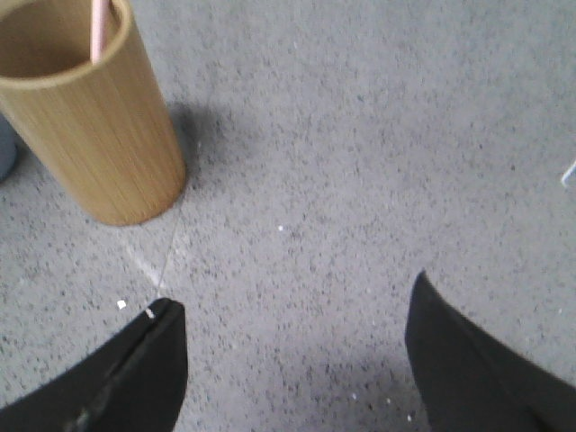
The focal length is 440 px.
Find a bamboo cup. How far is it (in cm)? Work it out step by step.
Position in the image: (94, 121)
Edge pixels: (18, 131), (155, 82)
Size in pixels = sqrt((155 - 18)**2 + (131 - 82)**2) = 145 px
Actual size ~ 7.4 cm
Depth = focal length * actual size / size in pixels = 440 * 7.4 / 145 = 22.5 cm
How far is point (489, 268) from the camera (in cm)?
29.1
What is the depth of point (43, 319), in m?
0.278
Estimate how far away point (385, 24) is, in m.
0.414
